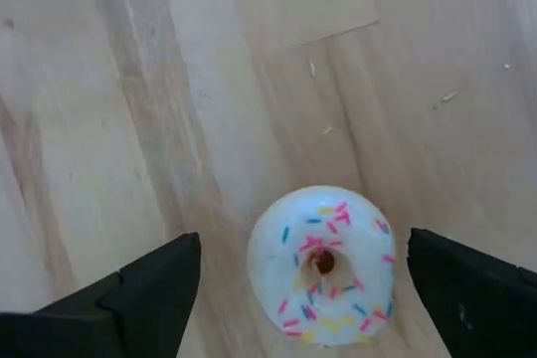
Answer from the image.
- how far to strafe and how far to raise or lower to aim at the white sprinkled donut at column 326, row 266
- 0.8cm right / 0.7cm down
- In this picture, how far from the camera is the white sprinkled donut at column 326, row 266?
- 10.6cm
